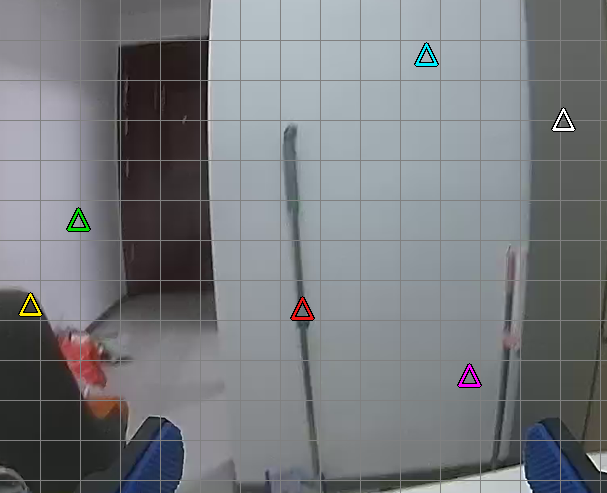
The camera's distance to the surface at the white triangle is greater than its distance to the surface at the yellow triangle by 1.0 ft.
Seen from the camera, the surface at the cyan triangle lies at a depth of 4.4 ft.
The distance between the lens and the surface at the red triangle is 4.7 ft.
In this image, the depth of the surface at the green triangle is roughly 10.5 ft.
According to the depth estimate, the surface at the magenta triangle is 4.9 ft from the camera.
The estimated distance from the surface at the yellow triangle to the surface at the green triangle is 8.6 ft.
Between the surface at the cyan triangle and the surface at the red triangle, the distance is 2.7 ft.
